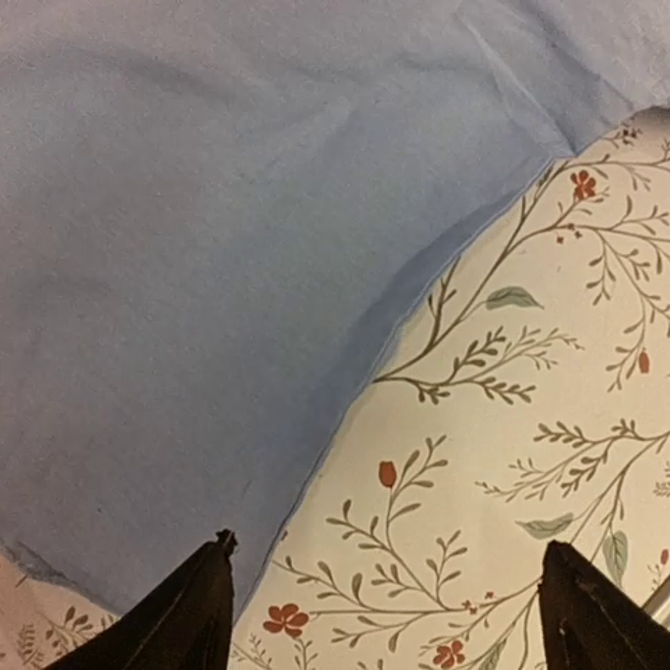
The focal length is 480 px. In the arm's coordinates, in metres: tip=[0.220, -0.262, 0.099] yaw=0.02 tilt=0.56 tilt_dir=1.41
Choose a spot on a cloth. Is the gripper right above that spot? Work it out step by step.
Cloth: at (208, 198)
Going straight down, the gripper lands at: (362, 478)
Error right in the picture ≈ -0.068 m
Error up in the picture ≈ 0.118 m
Picture right, in the arm's axes = (cos(yaw), sin(yaw)) = (cos(0.02), sin(0.02)) = (1.000, 0.020)
Picture up, in the arm's axes = (-sin(yaw), cos(yaw)) = (-0.020, 1.000)
Move = error right * picture right + error up * picture up = -0.068 * (1.000, 0.020) + 0.118 * (-0.020, 1.000) = (-0.070, 0.117) m
New position = tip + move = (0.220, -0.262) + (-0.070, 0.117) = (0.150, -0.145) m
Distance to move = sqrt((-0.070)^2 + 0.117^2) = 0.136 m
Lined up (within 0.02 m)? 0.136 >= 0.02, so no
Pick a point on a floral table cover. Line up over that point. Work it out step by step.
Floral table cover: at (586, 384)
Going straight down, the gripper lands at: (362, 478)
Error right in the picture ≈ 0.102 m
Error up in the picture ≈ 0.036 m
Picture right, in the arm's axes = (cos(yaw), sin(yaw)) = (cos(0.02), sin(0.02)) = (1.000, 0.020)
Picture up, in the arm's axes = (-sin(yaw), cos(yaw)) = (-0.020, 1.000)
Move = error right * picture right + error up * picture up = 0.102 * (1.000, 0.020) + 0.036 * (-0.020, 1.000) = (0.101, 0.038) m
New position = tip + move = (0.220, -0.262) + (0.101, 0.038) = (0.321, -0.224) m
Distance to move = sqrt(0.101^2 + 0.038^2) = 0.108 m
Lined up to begin with (within 0.02 m)? 0.108 >= 0.02, so no
